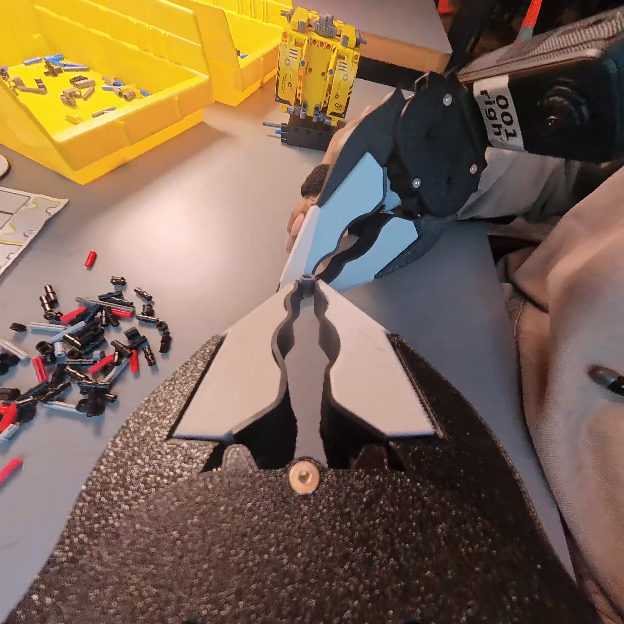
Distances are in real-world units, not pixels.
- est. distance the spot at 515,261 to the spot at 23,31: 69.7 centimetres.
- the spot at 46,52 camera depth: 38.0 centimetres.
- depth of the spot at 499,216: 31.6 centimetres.
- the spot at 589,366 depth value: 17.6 centimetres.
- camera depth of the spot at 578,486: 16.8 centimetres.
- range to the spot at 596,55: 8.2 centimetres.
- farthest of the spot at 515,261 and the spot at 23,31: The spot at 23,31.
